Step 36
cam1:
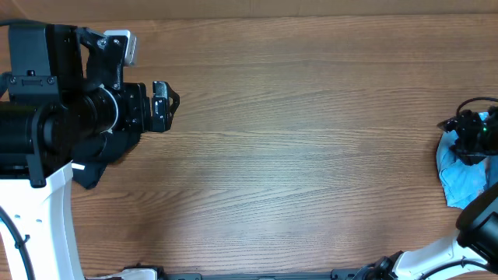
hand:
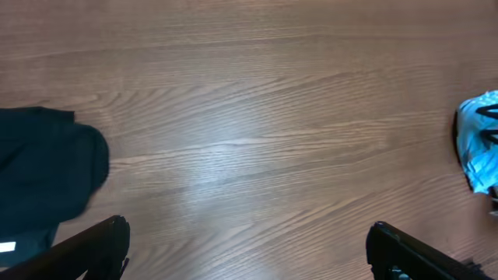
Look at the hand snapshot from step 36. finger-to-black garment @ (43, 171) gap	39.5 centimetres
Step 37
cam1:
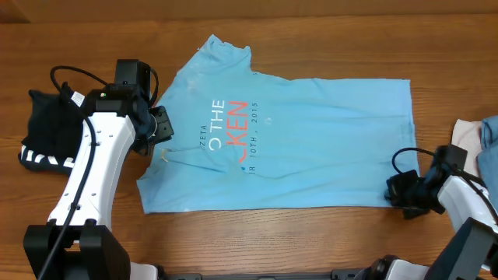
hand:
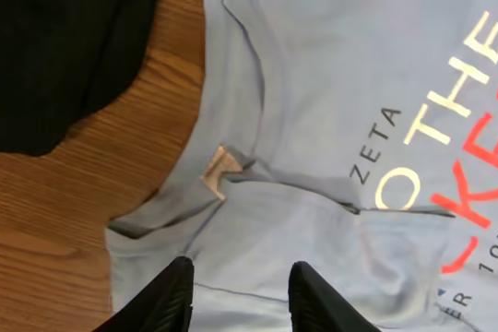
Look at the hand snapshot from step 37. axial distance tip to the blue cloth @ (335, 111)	13.8 centimetres
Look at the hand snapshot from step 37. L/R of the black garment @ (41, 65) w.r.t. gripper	Left
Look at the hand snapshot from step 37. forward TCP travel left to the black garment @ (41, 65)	9.4 centimetres
